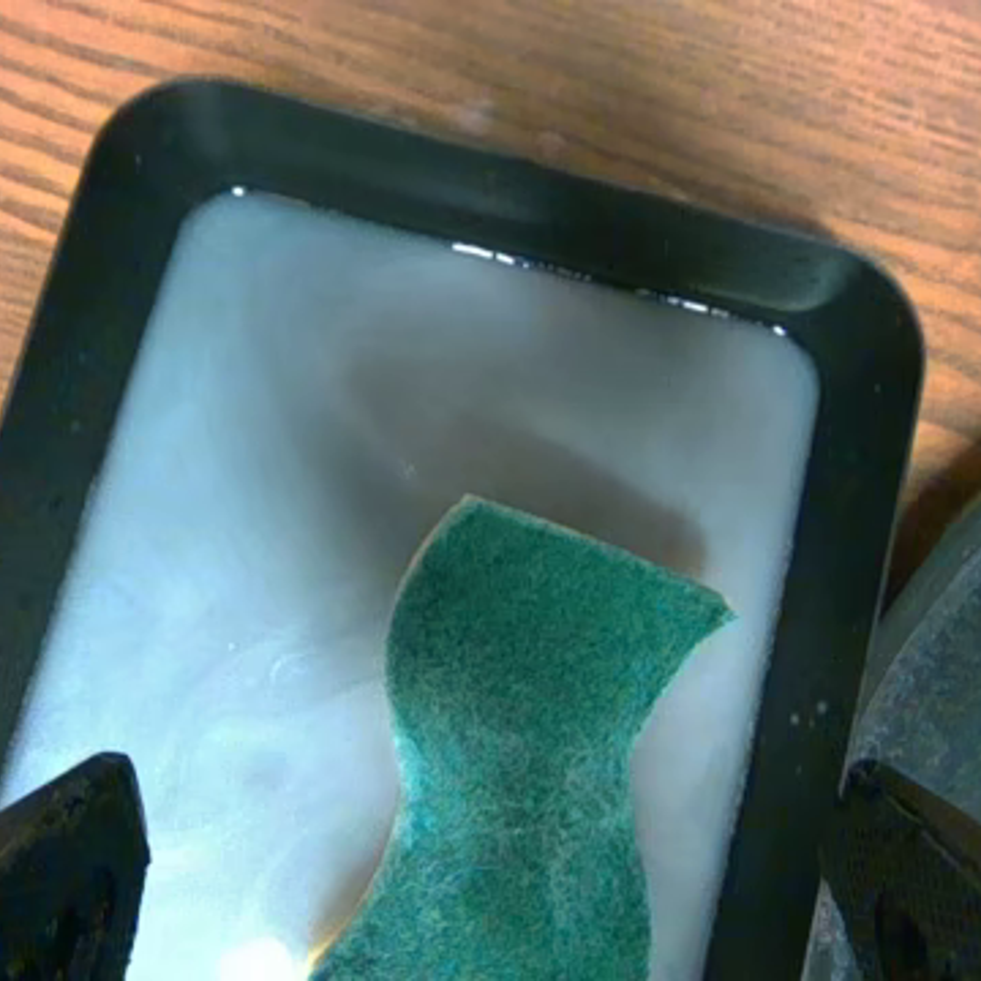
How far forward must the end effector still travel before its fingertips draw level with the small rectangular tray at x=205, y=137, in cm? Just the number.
15.0
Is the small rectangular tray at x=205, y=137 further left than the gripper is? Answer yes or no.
Yes
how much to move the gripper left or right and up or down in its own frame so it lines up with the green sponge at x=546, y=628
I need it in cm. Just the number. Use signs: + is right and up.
[1.3, -3.7]
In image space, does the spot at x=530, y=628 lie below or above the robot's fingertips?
Above
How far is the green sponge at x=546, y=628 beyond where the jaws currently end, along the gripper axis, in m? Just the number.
0.086
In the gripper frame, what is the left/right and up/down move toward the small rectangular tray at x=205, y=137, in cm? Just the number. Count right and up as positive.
[-6.6, 5.6]
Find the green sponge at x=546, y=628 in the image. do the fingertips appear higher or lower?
Lower
